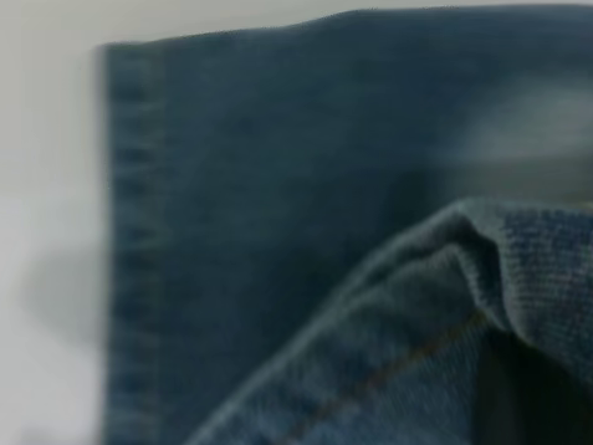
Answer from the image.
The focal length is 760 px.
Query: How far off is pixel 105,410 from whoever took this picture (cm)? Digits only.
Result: 23.1
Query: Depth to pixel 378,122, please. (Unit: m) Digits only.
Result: 0.261
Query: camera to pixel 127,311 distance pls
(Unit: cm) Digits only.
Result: 23.7
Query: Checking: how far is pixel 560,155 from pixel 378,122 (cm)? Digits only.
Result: 6.6
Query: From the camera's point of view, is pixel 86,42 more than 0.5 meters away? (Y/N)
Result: N
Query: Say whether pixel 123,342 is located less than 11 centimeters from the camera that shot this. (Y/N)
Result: N
